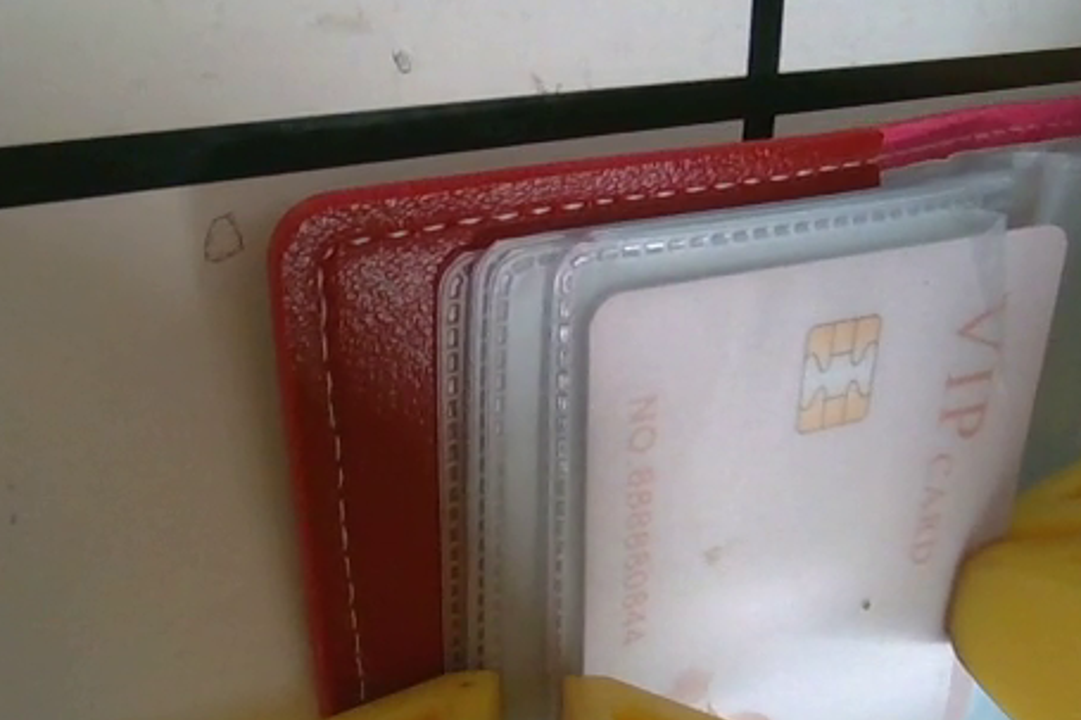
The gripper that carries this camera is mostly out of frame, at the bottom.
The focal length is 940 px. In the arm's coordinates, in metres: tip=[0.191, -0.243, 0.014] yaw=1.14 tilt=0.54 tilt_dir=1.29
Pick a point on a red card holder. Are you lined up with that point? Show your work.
Red card holder: at (362, 257)
Spot straight below the gripper: (527, 718)
Offset right in the image ≈ -0.012 m
Offset up in the image ≈ 0.048 m
Image right, in the arm's axes = (cos(yaw), sin(yaw)) = (cos(1.14), sin(1.14)) = (0.418, 0.909)
Image up, in the arm's axes = (-sin(yaw), cos(yaw)) = (-0.909, 0.418)
Move = offset right × image right + offset up × image up = -0.012 × (0.418, 0.909) + 0.048 × (-0.909, 0.418) = (-0.049, 0.009) m
Target = tip + move = (0.191, -0.243) + (-0.049, 0.009) = (0.142, -0.234) m
Distance to move = √((-0.049)² + 0.009²) = 0.050 m
Lined up (within 0.02 m)? 0.050 ≥ 0.02, so no
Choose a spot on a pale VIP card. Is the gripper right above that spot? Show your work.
Pale VIP card: at (806, 428)
Spot straight below the gripper: (527, 718)
Offset right in the image ≈ 0.030 m
Offset up in the image ≈ 0.027 m
Image right, in the arm's axes = (cos(yaw), sin(yaw)) = (cos(1.14), sin(1.14)) = (0.418, 0.909)
Image up, in the arm's axes = (-sin(yaw), cos(yaw)) = (-0.909, 0.418)
Move = offset right × image right + offset up × image up = 0.030 × (0.418, 0.909) + 0.027 × (-0.909, 0.418) = (-0.012, 0.039) m
Target = tip + move = (0.191, -0.243) + (-0.012, 0.039) = (0.179, -0.204) m
Distance to move = √((-0.012)² + 0.039²) = 0.041 m
Lined up (within 0.02 m)? 0.041 ≥ 0.02, so no
